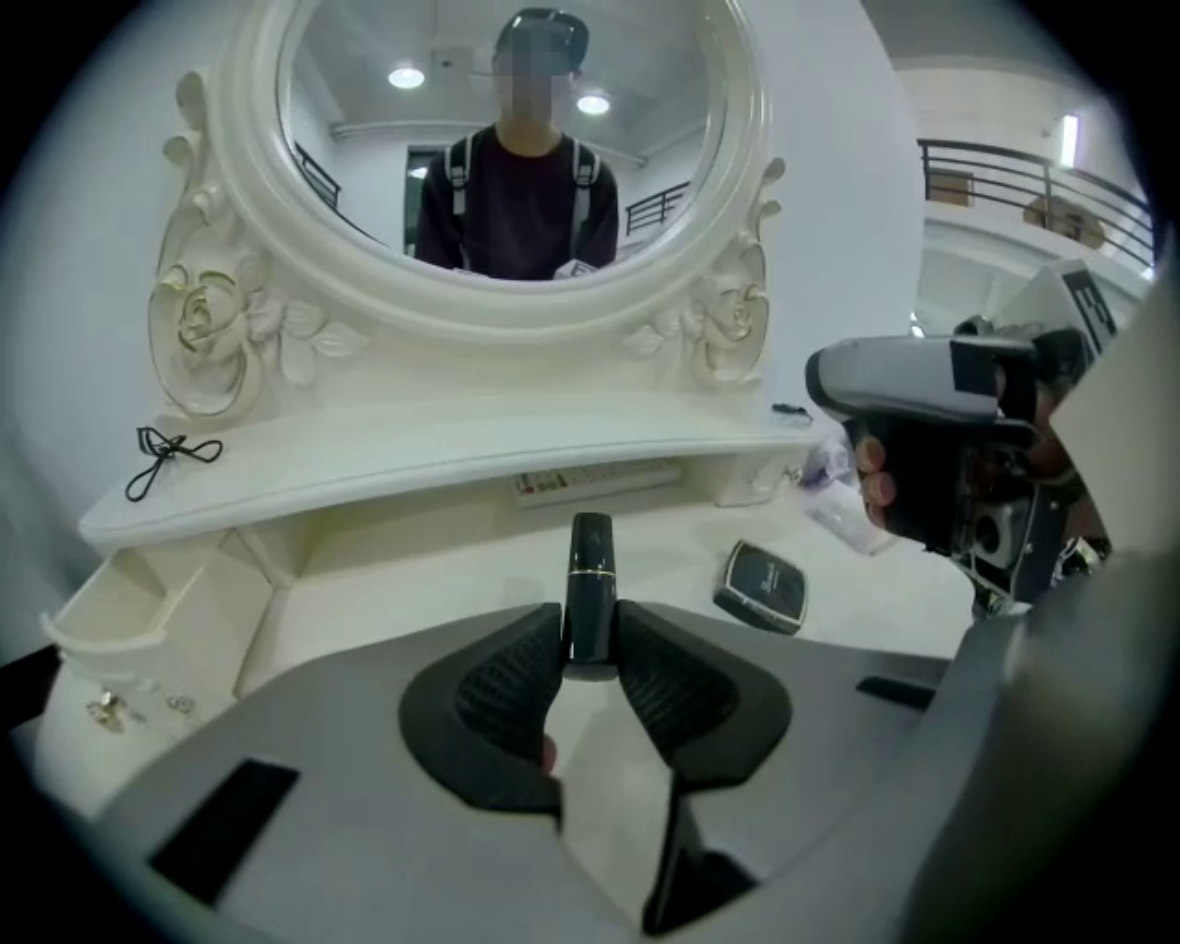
<question>Would the black lipstick at column 590, row 581 go between two walls 45 millimetres apart? Yes or no?</question>
<answer>Yes</answer>
<question>checking depth order, the black lipstick at column 590, row 581 or the black compact at column 760, row 585 nearer the camera?</question>
<answer>The black lipstick</answer>
